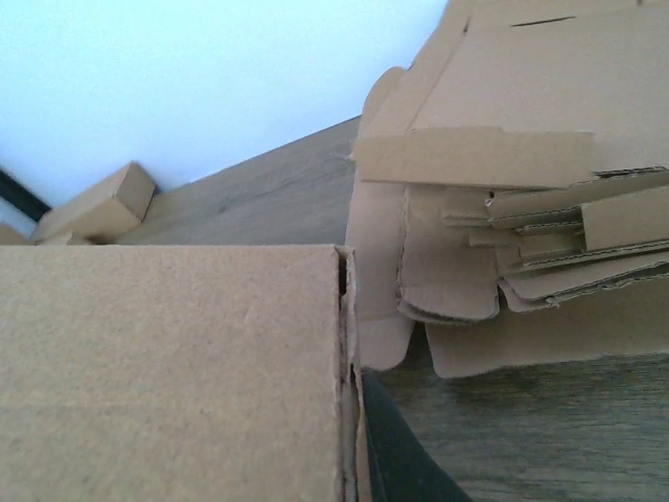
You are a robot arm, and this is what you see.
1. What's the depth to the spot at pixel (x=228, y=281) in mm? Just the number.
72
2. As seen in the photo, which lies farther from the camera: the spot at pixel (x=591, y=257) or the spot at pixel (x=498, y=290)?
spot at pixel (x=498, y=290)
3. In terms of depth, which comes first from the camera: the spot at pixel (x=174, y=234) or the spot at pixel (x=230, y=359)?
spot at pixel (x=230, y=359)
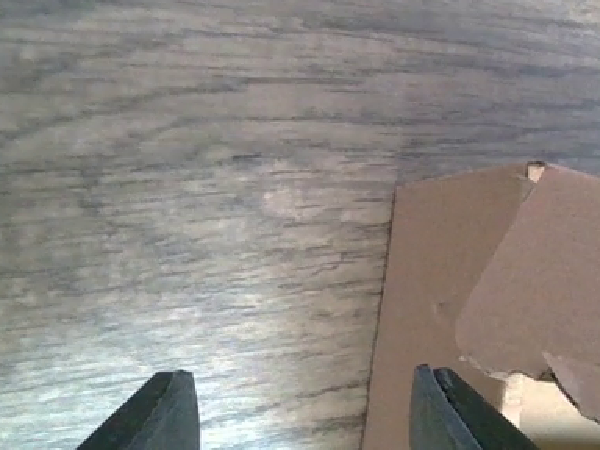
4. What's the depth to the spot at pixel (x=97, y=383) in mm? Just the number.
144
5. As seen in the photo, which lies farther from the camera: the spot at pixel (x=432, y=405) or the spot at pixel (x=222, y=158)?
spot at pixel (x=222, y=158)
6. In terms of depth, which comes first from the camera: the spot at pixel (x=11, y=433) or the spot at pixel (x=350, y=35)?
spot at pixel (x=11, y=433)
